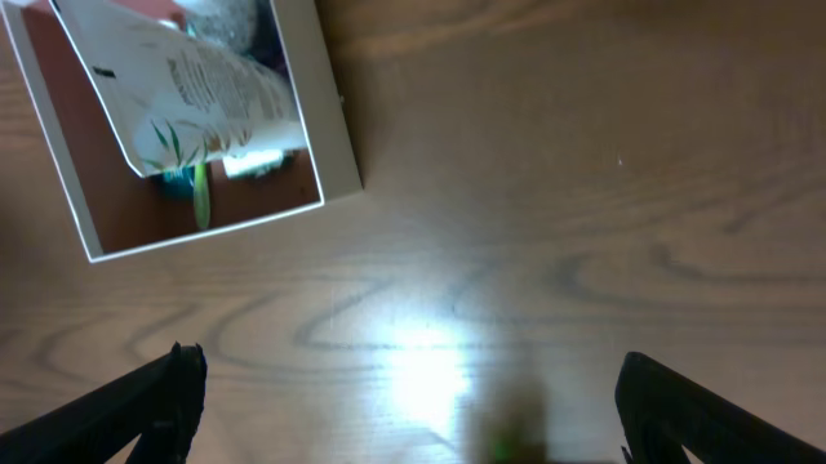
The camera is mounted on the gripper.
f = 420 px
Measured from the fingertips, the box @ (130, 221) is 345 mm away.
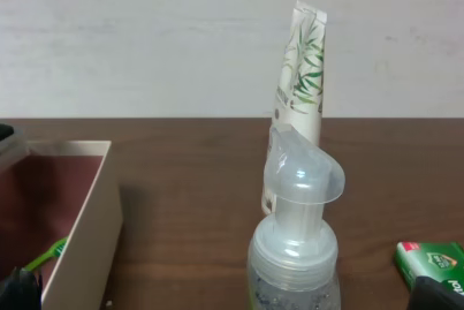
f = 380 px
Measured from the fingertips, the toothbrush is 288 mm away.
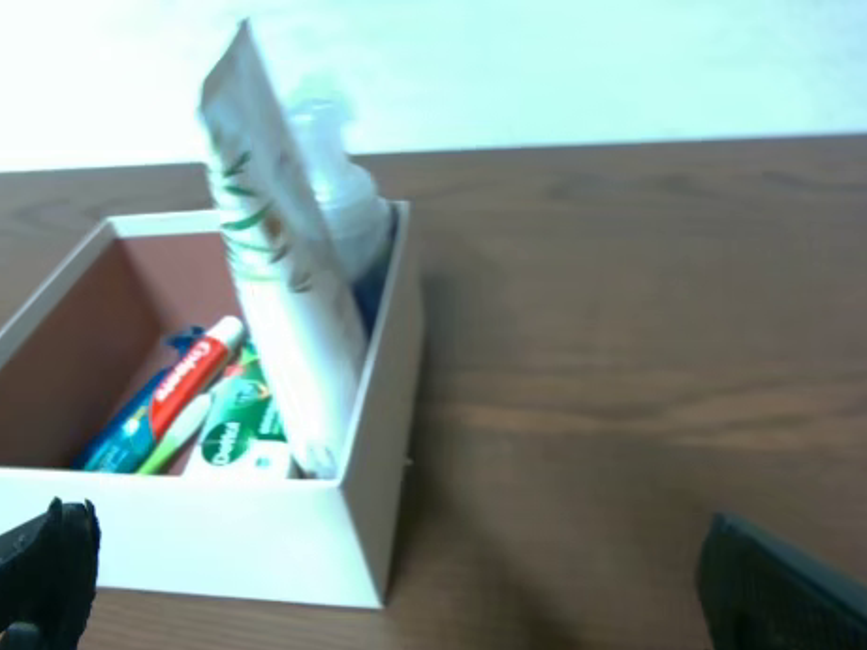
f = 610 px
Measured from the fingertips, the bottle @ (356, 213) is 208 mm away.
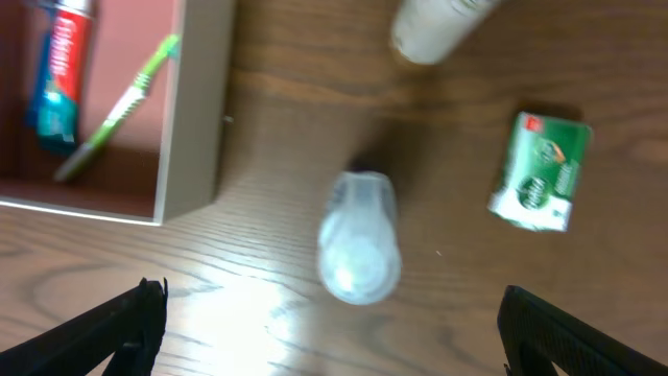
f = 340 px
Measured from the fingertips, the toothbrush is 298 mm away.
